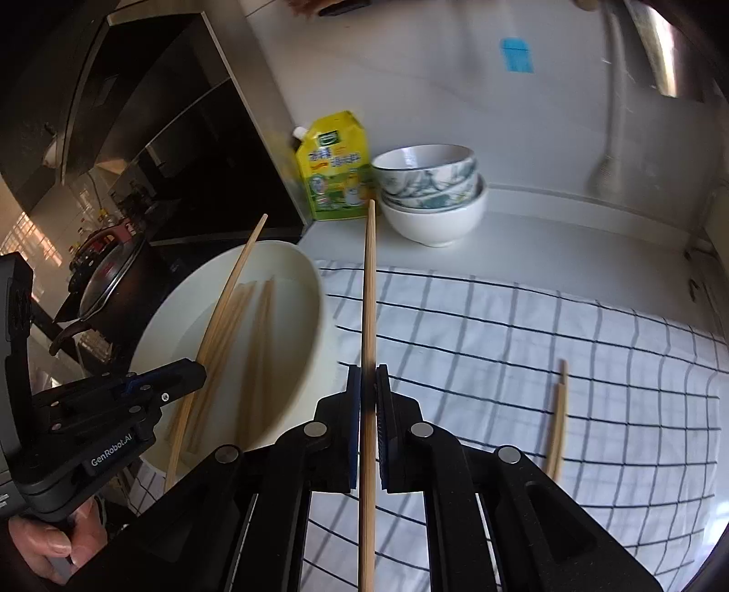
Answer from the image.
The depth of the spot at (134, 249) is 31.7 centimeters.
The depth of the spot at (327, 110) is 34.6 centimeters.
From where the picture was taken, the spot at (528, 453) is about 18.2 centimeters away.
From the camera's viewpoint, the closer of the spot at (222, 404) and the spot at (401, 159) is the spot at (222, 404).
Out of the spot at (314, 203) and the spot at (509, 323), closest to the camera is the spot at (509, 323).
